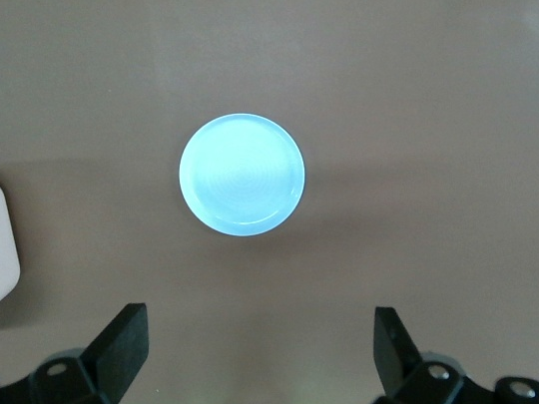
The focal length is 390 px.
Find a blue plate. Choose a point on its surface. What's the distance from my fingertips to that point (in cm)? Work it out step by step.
Where the fingertips would meet: pixel (264, 315), depth ≈ 16.4 cm
Blue plate: pixel (242, 169), depth ≈ 58.8 cm
Ahead = object depth - fingertip depth = 58.8 - 16.4 = 42.4 cm
Right of the fingertips ≈ -6.2 cm
Down from the fingertips ≈ -6.9 cm
Distance = √(ahead² + right² + down²) = √(42.4² + (-6.2)² + (-6.9)²) = 43.4 cm
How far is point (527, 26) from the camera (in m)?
0.580
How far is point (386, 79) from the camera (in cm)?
57.9
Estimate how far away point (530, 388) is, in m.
0.095
